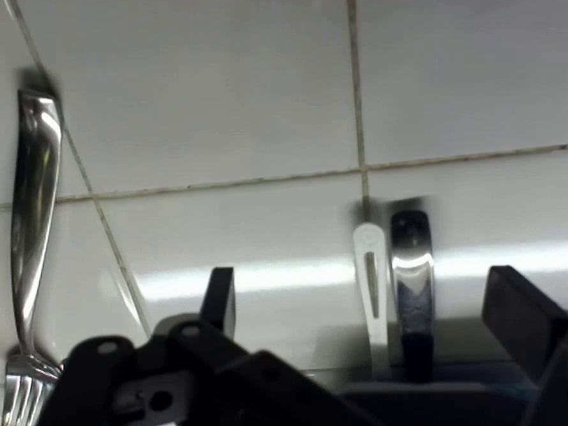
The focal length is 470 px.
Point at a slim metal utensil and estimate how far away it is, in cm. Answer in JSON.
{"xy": [33, 373], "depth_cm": 25.5}
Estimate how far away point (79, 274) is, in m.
0.22
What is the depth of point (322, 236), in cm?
19.7
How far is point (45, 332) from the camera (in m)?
0.24
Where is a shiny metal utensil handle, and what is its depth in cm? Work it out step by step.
Location: (36, 165)
Opposite edges: (11, 221), (50, 223)
Apparent size = sqrt((50 - 11)**2 + (223 - 221)**2) = 39 px
Physical size ~ 1.6 cm
Depth = focal length * physical size / apparent size = 470 * 1.6 / 39 = 19.3 cm
